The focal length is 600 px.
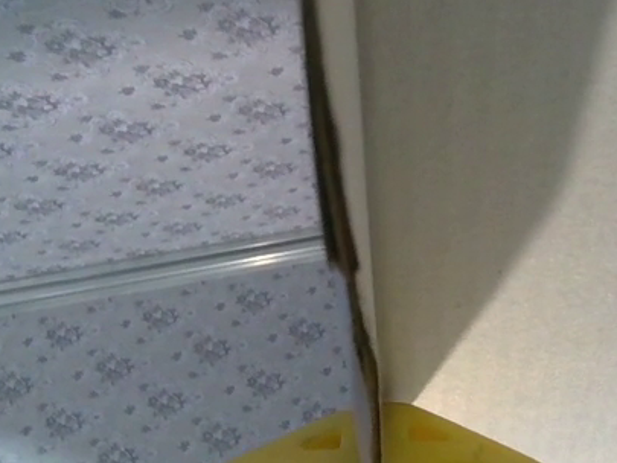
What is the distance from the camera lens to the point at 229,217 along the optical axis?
0.786 m

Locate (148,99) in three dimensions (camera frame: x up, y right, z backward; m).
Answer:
(0.119, -0.142, -0.545)

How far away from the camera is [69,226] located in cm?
73.8

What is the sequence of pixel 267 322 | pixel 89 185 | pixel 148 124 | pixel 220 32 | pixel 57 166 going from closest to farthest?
pixel 220 32 < pixel 148 124 < pixel 57 166 < pixel 89 185 < pixel 267 322

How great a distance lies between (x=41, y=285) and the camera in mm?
858

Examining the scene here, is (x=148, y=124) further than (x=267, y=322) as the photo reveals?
No

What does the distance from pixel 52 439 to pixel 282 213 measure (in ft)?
1.349

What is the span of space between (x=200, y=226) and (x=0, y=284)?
0.295 metres

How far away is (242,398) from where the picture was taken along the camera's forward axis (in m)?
0.804

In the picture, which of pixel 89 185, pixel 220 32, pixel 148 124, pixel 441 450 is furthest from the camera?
pixel 89 185

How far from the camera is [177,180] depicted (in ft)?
2.242

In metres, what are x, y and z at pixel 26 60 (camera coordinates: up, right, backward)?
(0.134, -0.218, -0.479)

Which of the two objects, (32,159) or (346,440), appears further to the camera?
(32,159)

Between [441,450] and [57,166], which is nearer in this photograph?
[441,450]

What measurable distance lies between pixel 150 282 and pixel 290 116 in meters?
0.388

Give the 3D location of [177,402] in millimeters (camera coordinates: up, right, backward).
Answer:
(-225, -170, -807)

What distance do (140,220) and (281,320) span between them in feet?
0.769

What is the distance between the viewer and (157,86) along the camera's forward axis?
1.737ft

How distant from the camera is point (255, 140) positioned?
631 millimetres

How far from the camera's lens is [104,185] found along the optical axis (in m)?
0.667

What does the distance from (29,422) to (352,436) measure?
33.17 inches

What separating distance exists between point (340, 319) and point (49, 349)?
0.397m

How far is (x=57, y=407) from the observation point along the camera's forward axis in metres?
0.815
